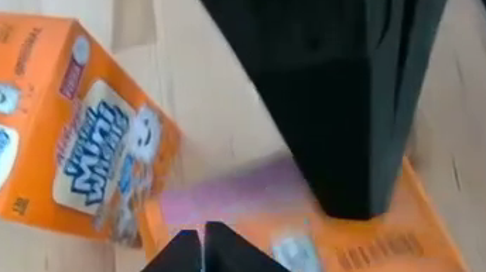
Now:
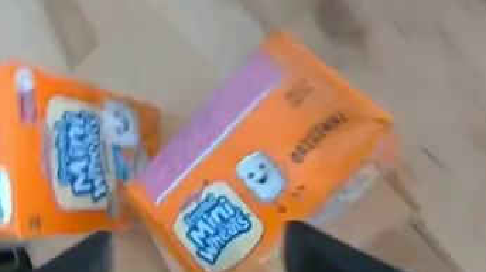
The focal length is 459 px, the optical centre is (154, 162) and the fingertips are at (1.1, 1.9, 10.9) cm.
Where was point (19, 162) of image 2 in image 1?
[36, 133]
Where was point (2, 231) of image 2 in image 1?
out of view
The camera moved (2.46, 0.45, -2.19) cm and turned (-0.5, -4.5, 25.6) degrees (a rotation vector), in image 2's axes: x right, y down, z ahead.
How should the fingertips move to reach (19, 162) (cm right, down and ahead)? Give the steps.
Same point in image 1: (36, 133)
Lens distortion: small
Without the rotation = (36, 133) rotated by (0.5, 4.5, -25.6) degrees = (71, 175)
Parallax in x = 71 − 19 = 52 px
Pixels from centre = 71 − 154 = -83 px
Depth = (focal length × move right − pixels from centre × move ahead) ÷ parallax = (459 × 2.46 − (-83) × (-2.19)) ÷ 52 = (1129.14 − 181.77) ÷ 52 = 947.37 ÷ 52 = 18.2 cm
Right of the camera = (x − centre x) × depth ÷ focal length = (19 − 154) × 18.2 ÷ 459 = -5.4 cm
Down from the camera = (y − centre y) × depth ÷ focal length = (162 − 162) × 18.2 ÷ 459 = 0.0 cm
Offset = (right, down, depth) − fingertips = (-5.4, 0.0, 18.2) − (1.1, 1.9, 10.9) = (-6.5, -1.9, 7.3) cm
Would closing now pinch that exact spot? no
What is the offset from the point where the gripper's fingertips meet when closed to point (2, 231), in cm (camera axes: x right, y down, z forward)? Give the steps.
Same point in image 1: out of view, so can't triangulate
Depth by eye ≈ 17.9 cm
Right of the camera = (x − centre x) × depth ÷ focal length = (2 − 154) × 17.9 ÷ 459 = -5.9 cm
Down from the camera = (y − centre y) × depth ÷ focal length = (231 − 162) × 17.9 ÷ 459 = 2.7 cm
Offset = (right, down, depth) − fingertips = (-5.9, 2.7, 17.9) − (1.1, 1.9, 10.9) = (-7.0, 0.8, 7.0) cm
Would closing now pinch that exact spot? no
